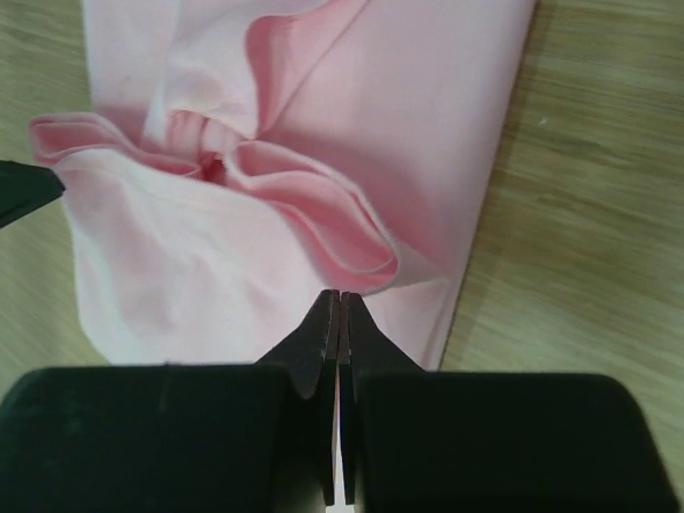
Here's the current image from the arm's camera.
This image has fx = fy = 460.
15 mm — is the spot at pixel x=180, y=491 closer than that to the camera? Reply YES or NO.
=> NO
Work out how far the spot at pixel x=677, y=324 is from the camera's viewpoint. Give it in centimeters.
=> Close to 13.6 cm.
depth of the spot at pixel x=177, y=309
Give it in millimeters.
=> Estimated at 244 mm.
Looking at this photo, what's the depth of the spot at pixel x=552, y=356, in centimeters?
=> Close to 16.0 cm.
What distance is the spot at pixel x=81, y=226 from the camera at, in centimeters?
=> It's roughly 25.2 cm from the lens.
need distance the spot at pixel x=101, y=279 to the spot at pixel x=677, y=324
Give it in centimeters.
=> roughly 27.4 cm
